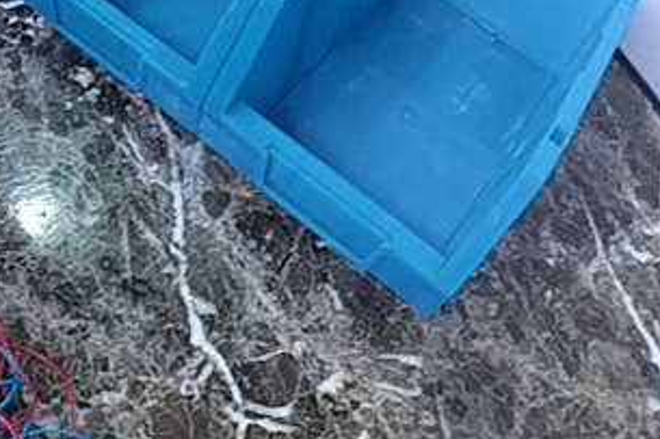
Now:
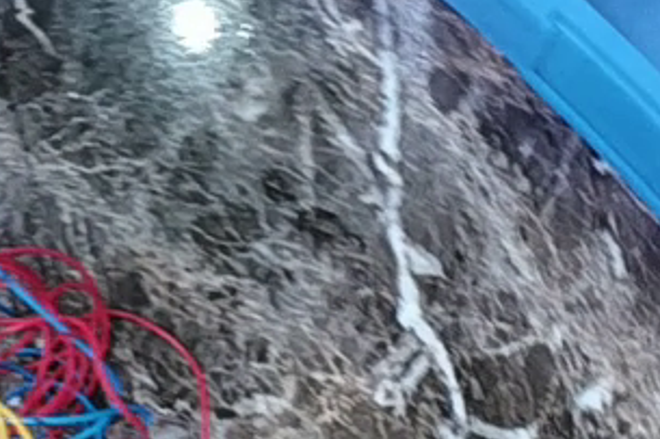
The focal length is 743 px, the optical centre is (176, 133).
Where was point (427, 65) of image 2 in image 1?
[201, 189]
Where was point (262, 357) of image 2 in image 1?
[105, 368]
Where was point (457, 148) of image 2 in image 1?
[222, 238]
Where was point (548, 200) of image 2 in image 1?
[285, 266]
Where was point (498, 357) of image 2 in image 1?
[259, 362]
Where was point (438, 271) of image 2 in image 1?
[214, 311]
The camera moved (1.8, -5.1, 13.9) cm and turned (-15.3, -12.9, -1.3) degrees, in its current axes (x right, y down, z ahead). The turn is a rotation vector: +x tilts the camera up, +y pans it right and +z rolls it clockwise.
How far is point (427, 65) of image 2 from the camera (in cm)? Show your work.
Match in image 1: (201, 189)
Lens distortion: too large to triangulate
Depth ~ 24.3 cm
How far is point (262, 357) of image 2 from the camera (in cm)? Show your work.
Match in image 1: (105, 368)
Lens distortion: too large to triangulate
Depth ~ 22.0 cm
